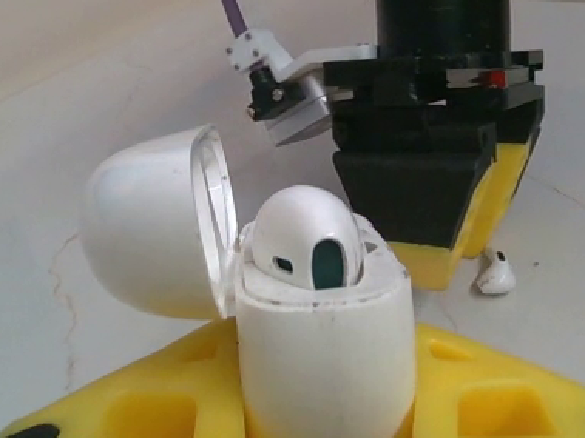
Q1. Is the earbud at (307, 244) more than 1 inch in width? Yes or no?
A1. no

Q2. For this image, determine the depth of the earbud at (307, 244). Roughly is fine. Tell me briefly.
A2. The earbud at (307, 244) appears at a camera distance of 3 inches.

